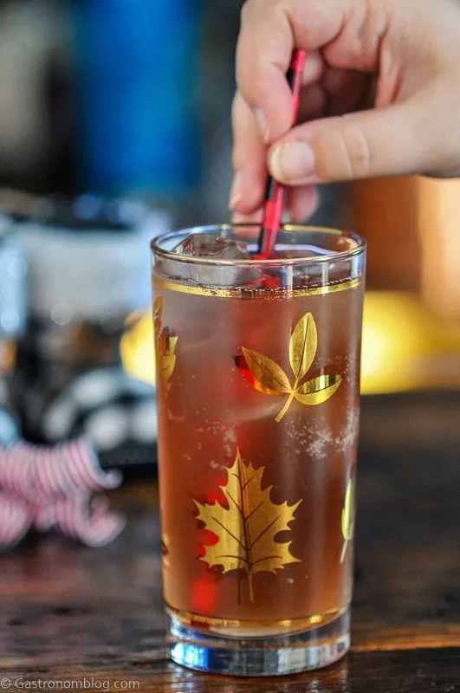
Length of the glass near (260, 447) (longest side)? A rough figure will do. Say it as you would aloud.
one hundred thirty-seven millimetres
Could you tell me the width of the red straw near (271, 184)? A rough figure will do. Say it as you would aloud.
six millimetres
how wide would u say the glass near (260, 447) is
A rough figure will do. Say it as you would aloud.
sixty millimetres
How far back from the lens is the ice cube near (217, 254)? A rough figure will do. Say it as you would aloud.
four hundred sixty-nine millimetres
